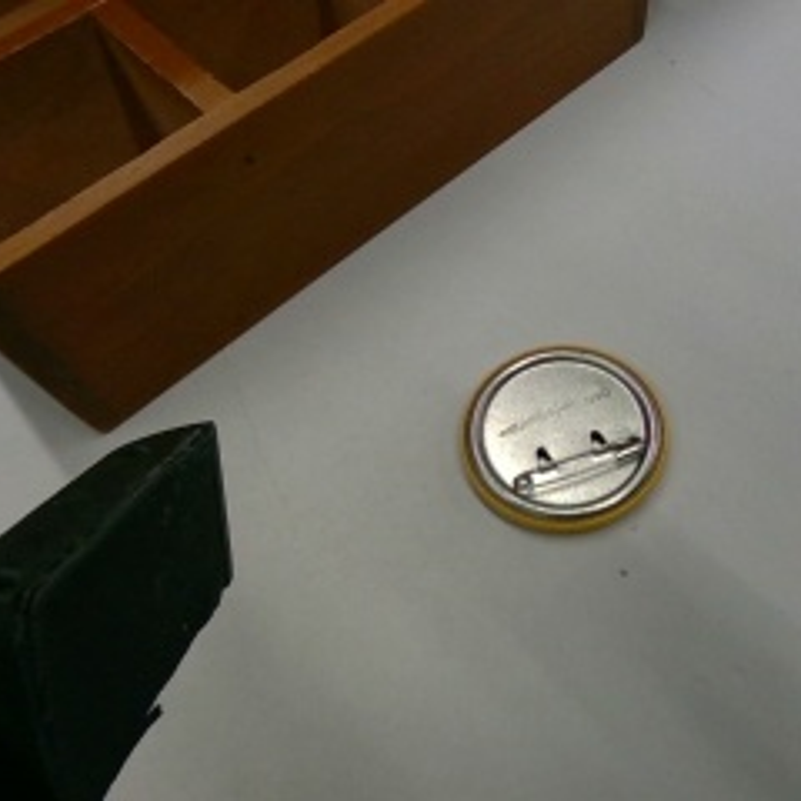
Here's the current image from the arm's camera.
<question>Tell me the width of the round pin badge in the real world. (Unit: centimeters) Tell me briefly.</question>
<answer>Close to 4.2 centimetres.</answer>
